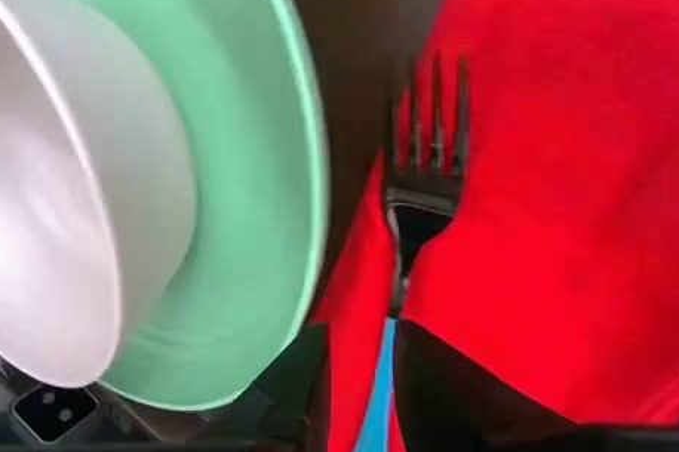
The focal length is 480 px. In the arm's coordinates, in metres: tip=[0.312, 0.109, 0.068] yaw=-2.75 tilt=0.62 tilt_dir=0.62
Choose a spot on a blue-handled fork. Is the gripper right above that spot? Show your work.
Blue-handled fork: at (420, 212)
Spot straight below the gripper: (462, 236)
Error right in the image ~ -0.015 m
Error up in the image ~ 0.005 m
Image right, in the arm's axes = (cos(yaw), sin(yaw)) = (cos(-2.75), sin(-2.75)) = (-0.924, -0.382)
Image up, in the arm's axes = (-sin(yaw), cos(yaw)) = (0.382, -0.924)
Move = error right * image right + error up * image up = -0.015 * (-0.924, -0.382) + 0.005 * (0.382, -0.924) = (0.016, 0.001) m
Goal = tip + move = (0.312, 0.109) + (0.016, 0.001) = (0.328, 0.110) m
Length of the move = sqrt(0.016**2 + 0.001**2) = 0.016 m
Lined up (within 0.02 m)? 0.016 < 0.02, so yes
